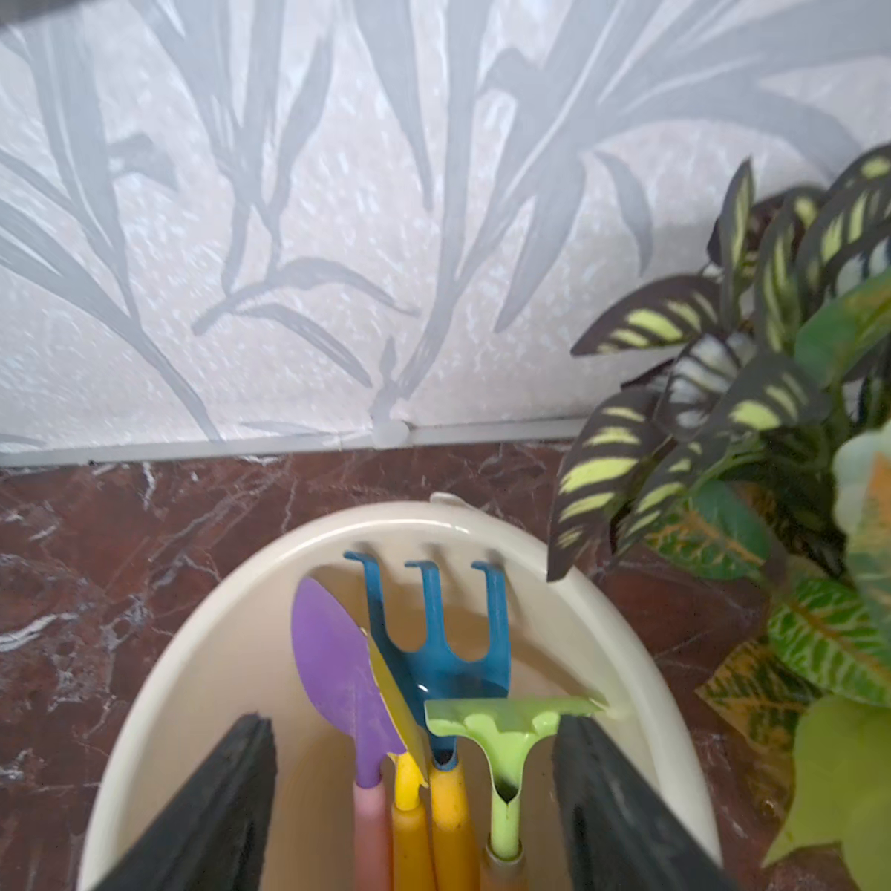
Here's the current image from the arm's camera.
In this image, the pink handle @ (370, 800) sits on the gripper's left.
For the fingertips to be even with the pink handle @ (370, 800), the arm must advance 95mm.
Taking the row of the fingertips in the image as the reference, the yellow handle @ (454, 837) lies below it.
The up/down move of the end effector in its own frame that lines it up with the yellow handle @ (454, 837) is 185mm down.
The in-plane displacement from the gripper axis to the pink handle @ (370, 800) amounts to 22mm left and 183mm down.
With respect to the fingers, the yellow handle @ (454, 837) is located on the right.
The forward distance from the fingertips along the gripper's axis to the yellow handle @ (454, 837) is 80mm.
